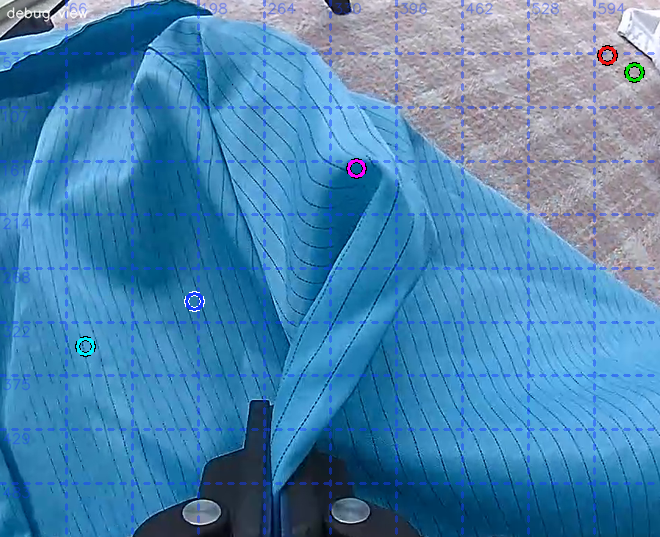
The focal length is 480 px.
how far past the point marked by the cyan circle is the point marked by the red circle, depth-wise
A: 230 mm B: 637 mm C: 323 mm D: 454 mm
A
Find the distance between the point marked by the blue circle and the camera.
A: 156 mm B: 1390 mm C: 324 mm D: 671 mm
A
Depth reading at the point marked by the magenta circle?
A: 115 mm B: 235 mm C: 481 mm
A
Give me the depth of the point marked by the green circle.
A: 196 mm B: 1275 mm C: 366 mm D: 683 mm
C
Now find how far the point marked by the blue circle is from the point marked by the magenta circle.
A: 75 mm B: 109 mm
A
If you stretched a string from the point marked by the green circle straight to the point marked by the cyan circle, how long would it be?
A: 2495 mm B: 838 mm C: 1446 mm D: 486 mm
D
